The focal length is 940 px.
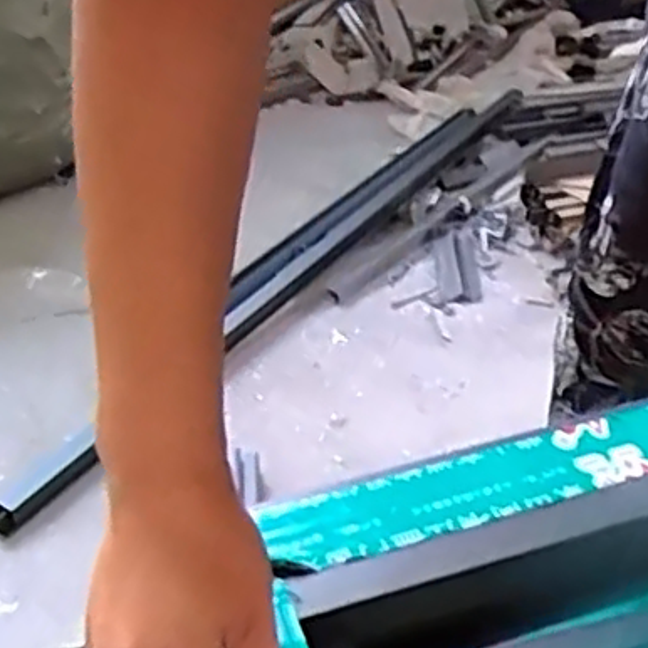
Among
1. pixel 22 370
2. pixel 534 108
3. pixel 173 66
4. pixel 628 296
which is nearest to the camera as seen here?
pixel 173 66

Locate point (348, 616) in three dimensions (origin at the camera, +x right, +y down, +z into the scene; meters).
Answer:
(0.010, 0.120, 0.401)

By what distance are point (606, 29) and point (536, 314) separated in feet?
3.053

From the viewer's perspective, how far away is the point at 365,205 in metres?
1.499

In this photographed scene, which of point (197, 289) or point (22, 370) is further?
point (22, 370)

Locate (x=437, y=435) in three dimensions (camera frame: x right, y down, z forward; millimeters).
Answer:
(130, 126, 1105)

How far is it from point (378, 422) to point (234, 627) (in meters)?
0.773

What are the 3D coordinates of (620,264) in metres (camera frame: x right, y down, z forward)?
(0.173, -0.036, 0.559)

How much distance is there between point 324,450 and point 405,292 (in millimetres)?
339

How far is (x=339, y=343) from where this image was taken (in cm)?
123.8

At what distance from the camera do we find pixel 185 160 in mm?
346

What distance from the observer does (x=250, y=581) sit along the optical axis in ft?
1.162

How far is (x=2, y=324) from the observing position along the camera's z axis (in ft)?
4.338

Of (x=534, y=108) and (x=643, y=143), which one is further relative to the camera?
(x=534, y=108)

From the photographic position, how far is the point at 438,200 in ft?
4.964

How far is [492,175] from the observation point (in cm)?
159.8

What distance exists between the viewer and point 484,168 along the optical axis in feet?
5.276

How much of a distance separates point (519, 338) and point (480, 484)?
0.815 metres

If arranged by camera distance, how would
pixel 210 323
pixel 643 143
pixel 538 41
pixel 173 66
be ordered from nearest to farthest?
pixel 173 66, pixel 210 323, pixel 643 143, pixel 538 41

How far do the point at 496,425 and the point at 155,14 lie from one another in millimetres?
881

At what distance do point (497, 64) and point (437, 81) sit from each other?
6.95 inches

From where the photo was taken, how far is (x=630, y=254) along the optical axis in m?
0.551

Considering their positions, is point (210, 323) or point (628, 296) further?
point (628, 296)
